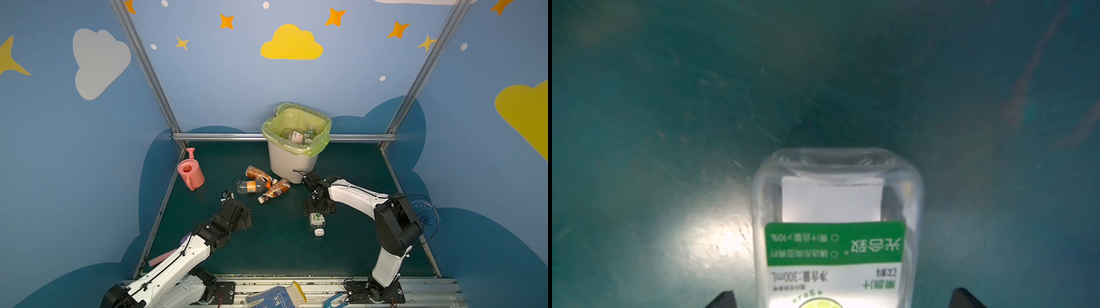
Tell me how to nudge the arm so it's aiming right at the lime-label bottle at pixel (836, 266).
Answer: Shift it 1 millimetre to the right and 18 millimetres up.
